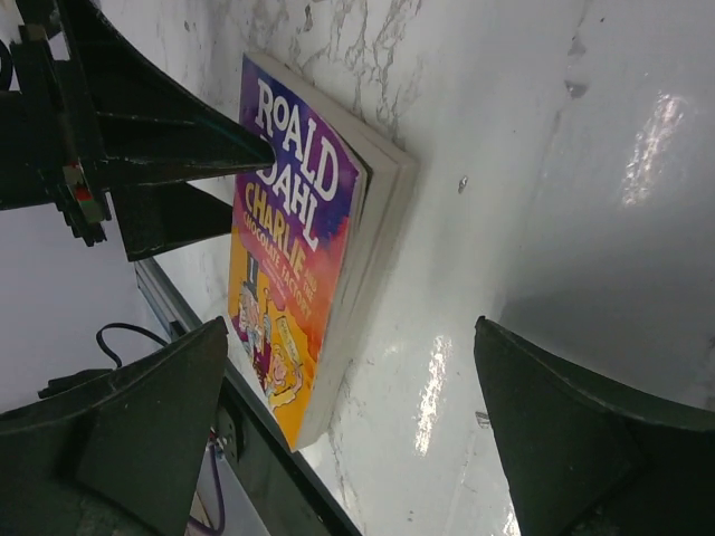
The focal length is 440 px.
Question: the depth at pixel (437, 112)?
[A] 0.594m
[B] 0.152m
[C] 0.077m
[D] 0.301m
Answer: B

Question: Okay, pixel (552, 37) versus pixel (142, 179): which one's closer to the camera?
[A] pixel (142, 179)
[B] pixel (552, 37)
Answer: B

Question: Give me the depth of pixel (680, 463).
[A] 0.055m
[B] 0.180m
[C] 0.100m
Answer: A

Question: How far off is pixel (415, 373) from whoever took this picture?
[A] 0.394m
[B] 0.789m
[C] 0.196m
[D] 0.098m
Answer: C

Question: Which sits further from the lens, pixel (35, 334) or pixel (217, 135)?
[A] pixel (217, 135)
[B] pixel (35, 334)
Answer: B

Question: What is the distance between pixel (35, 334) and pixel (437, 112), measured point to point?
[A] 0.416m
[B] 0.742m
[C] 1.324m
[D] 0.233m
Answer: B

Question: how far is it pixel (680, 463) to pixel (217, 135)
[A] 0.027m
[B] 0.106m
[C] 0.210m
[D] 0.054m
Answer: C

